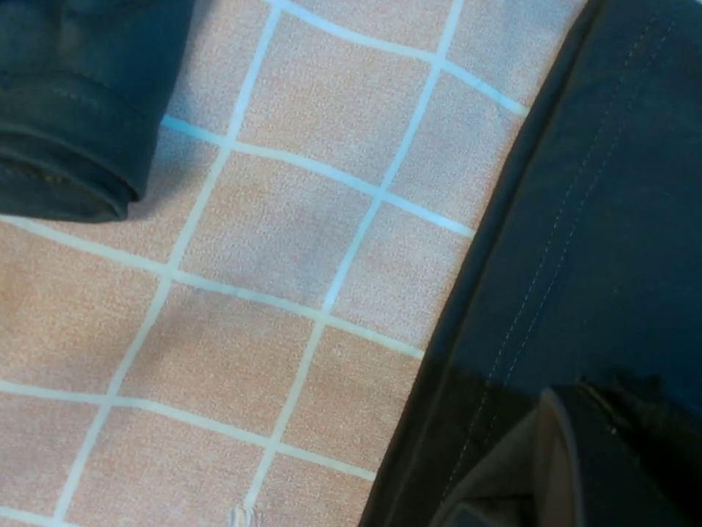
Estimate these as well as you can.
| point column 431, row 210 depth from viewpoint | 20 cm. |
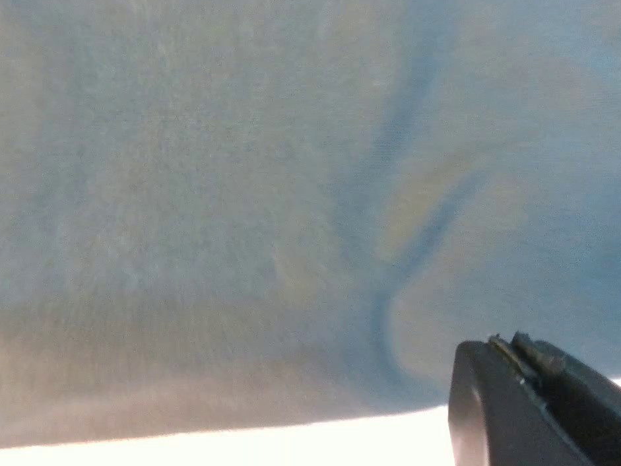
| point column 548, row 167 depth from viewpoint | 21 cm. |
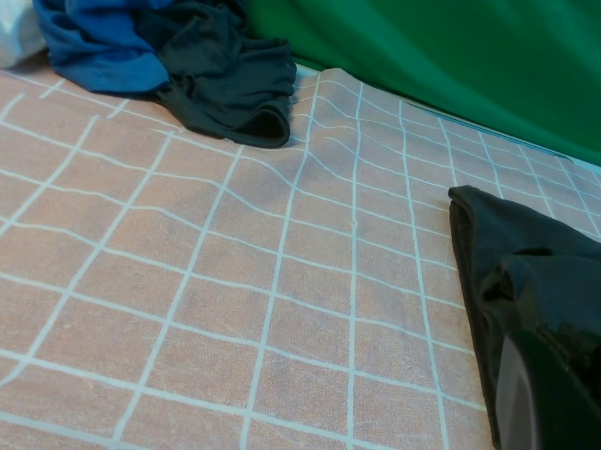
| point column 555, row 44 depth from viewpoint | 59 cm. |
